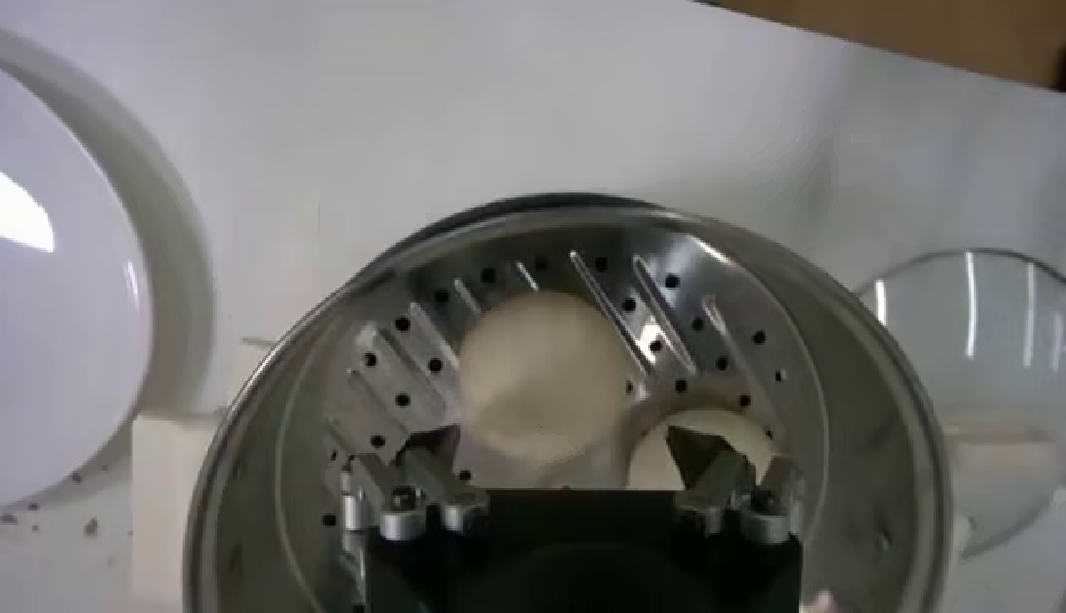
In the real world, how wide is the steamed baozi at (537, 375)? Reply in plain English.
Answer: The width across the steamed baozi at (537, 375) works out to 6.9 centimetres.
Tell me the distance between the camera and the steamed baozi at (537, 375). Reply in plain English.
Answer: The distance from the camera to the steamed baozi at (537, 375) is 21.2 centimetres.
